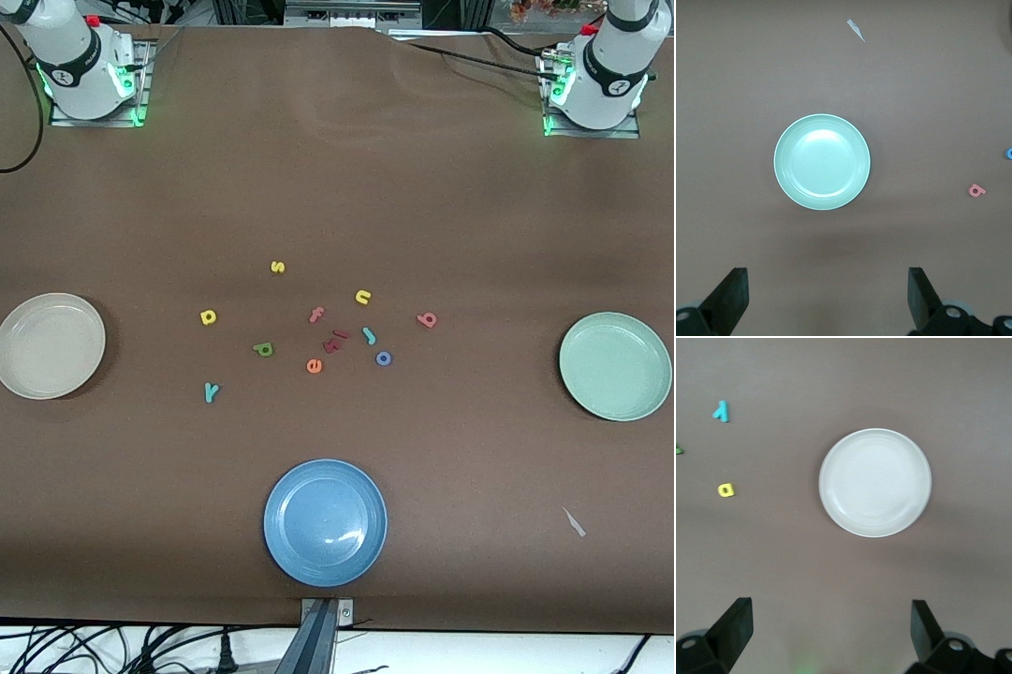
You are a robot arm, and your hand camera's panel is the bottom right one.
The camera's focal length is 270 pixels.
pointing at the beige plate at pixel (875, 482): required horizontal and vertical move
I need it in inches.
Right: 2.3 inches; up: 2.6 inches.
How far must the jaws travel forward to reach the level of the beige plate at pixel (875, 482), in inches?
13.7 inches.
